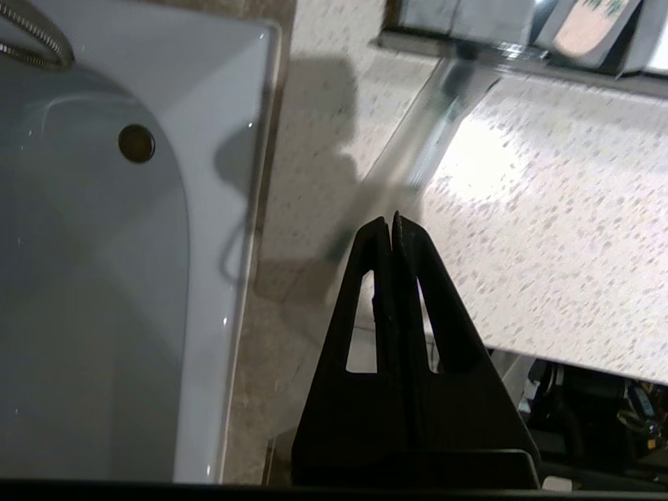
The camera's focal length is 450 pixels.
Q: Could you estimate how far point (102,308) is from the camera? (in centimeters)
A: 106.8 cm.
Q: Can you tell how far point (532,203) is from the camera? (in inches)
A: 11.3 in.
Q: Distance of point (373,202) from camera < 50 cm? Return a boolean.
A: True
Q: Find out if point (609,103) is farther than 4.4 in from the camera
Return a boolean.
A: True
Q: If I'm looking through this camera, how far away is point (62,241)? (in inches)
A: 40.8 in.
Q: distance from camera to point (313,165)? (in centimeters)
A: 30.3 cm.
